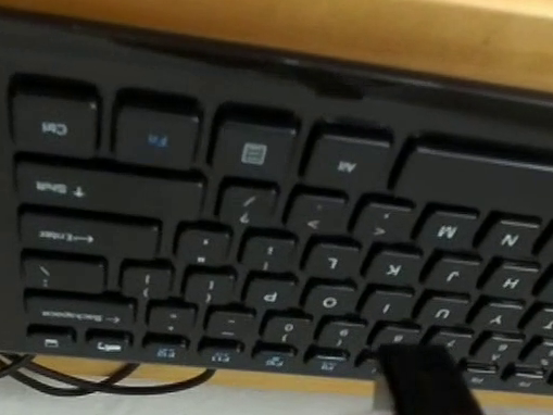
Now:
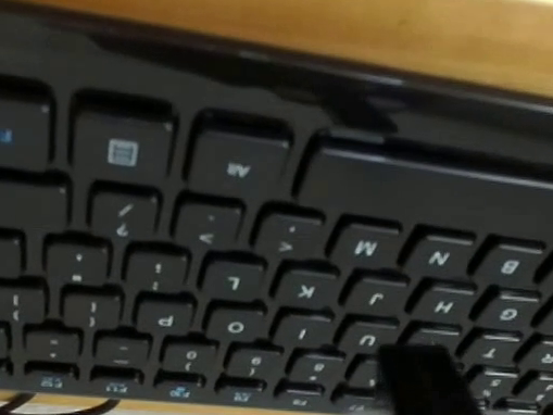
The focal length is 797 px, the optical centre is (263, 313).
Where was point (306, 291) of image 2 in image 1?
[393, 270]
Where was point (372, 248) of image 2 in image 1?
[452, 231]
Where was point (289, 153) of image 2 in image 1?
[389, 152]
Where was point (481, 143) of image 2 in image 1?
[549, 142]
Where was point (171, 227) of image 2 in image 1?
[284, 215]
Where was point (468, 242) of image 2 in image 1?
[535, 226]
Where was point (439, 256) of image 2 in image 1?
[509, 238]
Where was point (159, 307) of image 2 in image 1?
[266, 285]
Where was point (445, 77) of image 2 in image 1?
[520, 87]
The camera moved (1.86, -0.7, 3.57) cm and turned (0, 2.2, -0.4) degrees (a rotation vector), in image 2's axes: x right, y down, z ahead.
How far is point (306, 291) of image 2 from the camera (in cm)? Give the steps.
In image 1: (393, 270)
Lens distortion: small
Without the rotation = (393, 270) rotated by (0, -2.2, 0.4) degrees = (362, 271)
Shift in x = 362 - 306 = 56 px
Pixels from centre = 362 - 263 = 99 px
Depth = (focal length * move right - pixels from centre * move ahead) / shift = (797 * 1.86 - 99 * 3.57) / 56 = (1482.42 - 353.43) / 56 = 1128.99 / 56 = 20.2 cm
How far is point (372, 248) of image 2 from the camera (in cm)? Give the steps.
In image 1: (452, 231)
Lens distortion: small
Without the rotation = (452, 231) rotated by (0, -2.2, 0.4) degrees = (421, 233)
Shift in x = 421 - 372 = 49 px
Pixels from centre = 421 - 263 = 158 px
Depth = (focal length * move right - pixels from centre * move ahead) / shift = (797 * 1.86 - 158 * 3.57) / 49 = (1482.42 - 564.06) / 49 = 918.36 / 49 = 18.7 cm
